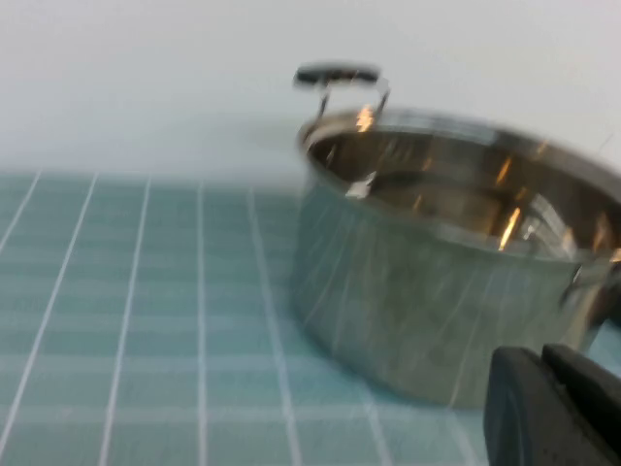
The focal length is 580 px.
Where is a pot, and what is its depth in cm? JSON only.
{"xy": [458, 238], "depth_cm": 29.5}
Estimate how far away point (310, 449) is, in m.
0.327
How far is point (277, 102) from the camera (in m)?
0.581
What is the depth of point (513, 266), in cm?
30.0
